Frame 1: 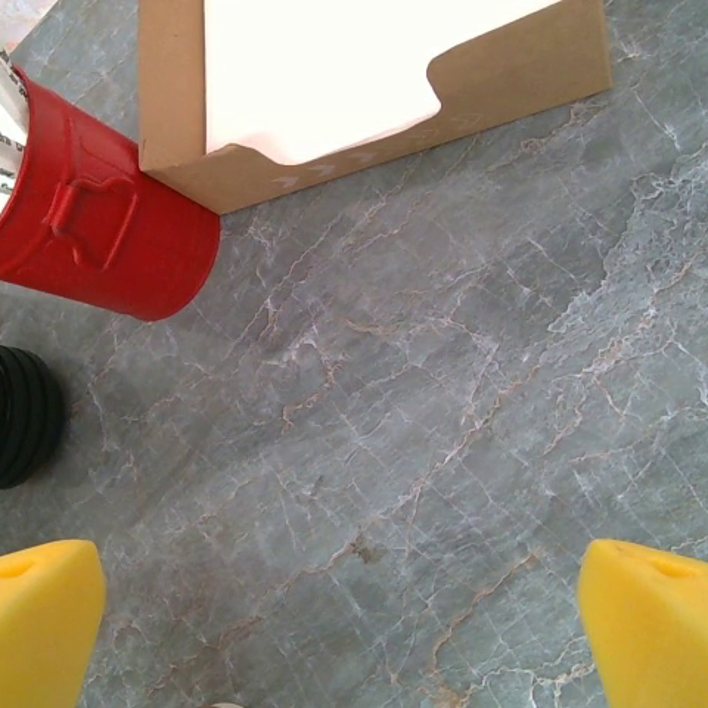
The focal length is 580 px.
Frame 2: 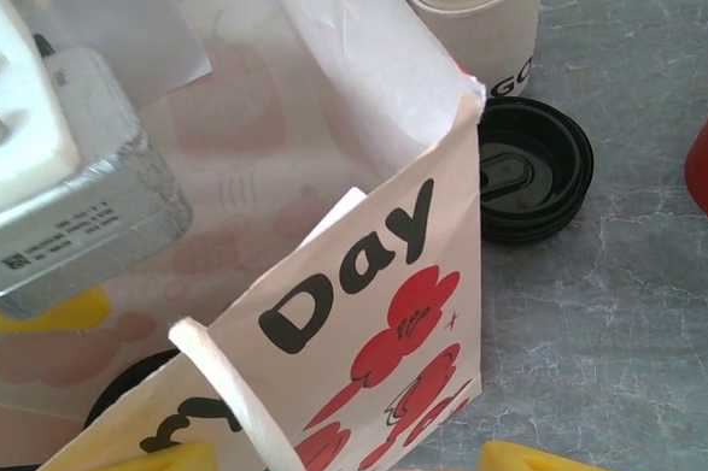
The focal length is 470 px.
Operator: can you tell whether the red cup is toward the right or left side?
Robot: Right
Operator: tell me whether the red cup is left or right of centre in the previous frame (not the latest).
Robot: Left
